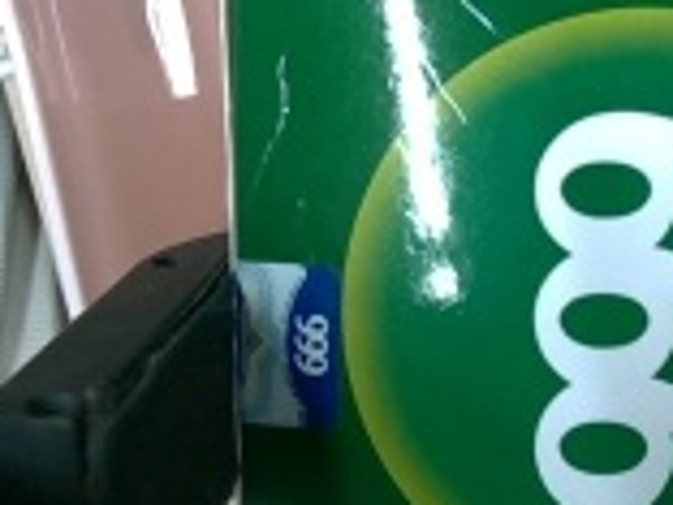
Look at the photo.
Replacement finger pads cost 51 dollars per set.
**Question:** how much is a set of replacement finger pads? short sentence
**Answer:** A set costs 51 dollars.

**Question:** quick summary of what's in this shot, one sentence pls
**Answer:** A close-up of a shiny green carton with large white digits and a small blue and white label, with a black gripper finger at the left.

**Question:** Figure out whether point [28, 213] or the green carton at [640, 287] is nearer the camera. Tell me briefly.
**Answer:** The green carton at [640, 287], it seems.

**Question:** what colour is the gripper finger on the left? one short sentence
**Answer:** The gripper finger is black.

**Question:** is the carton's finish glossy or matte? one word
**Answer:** Glossy

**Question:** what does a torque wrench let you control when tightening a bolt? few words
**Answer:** The tightening torque applied

